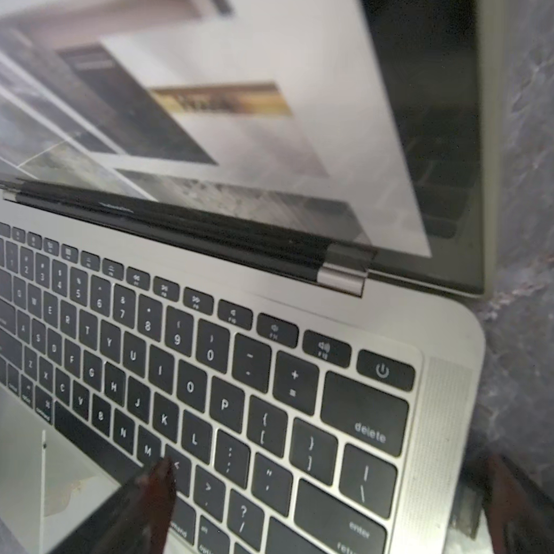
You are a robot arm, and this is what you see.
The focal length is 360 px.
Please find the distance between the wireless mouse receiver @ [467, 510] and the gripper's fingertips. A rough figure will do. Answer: 0.04 m.
